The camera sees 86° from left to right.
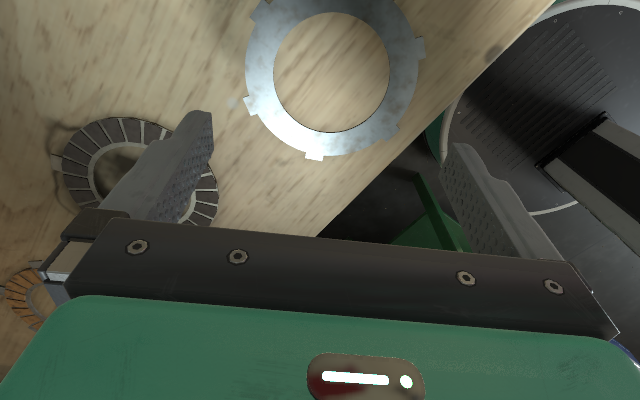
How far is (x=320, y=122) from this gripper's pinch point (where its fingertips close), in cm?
5.8

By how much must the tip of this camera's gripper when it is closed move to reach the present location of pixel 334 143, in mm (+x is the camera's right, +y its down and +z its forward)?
(4, -11, 59)

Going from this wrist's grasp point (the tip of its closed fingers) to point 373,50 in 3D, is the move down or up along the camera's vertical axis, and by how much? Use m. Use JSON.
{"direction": "up", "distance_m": 0.058}

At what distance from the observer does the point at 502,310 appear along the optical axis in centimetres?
7.1

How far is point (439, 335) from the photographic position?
6.3 centimetres

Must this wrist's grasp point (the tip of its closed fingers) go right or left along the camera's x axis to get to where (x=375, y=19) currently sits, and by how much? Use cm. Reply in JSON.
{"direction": "right", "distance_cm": 2.4}

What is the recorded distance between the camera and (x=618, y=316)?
174.0 cm

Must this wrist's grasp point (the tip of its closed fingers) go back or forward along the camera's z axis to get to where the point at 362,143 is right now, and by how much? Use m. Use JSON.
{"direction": "forward", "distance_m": 0.059}

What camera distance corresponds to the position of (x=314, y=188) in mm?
243

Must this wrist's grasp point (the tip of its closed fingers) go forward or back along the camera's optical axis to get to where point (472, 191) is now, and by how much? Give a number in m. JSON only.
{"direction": "back", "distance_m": 0.027}

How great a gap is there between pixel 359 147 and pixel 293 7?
0.294ft

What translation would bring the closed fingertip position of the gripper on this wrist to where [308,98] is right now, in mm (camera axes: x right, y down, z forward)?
(-13, -36, 44)

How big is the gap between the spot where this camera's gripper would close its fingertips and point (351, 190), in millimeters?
86

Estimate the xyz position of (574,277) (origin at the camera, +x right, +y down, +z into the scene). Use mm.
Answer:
(60, 18, 81)

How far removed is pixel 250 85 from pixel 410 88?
9.5cm

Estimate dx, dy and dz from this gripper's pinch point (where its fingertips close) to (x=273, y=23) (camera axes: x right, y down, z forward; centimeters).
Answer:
(-3.0, -6.8, 2.0)

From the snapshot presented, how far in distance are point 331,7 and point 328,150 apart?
8.2cm

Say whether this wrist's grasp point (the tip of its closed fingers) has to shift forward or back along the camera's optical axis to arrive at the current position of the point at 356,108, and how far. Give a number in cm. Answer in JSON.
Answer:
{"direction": "forward", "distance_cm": 4.8}

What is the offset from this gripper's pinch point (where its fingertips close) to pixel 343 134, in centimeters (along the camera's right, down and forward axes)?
(0.9, -1.6, 5.6)

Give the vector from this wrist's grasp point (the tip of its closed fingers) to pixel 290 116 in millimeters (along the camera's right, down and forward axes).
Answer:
(-24, -26, 49)
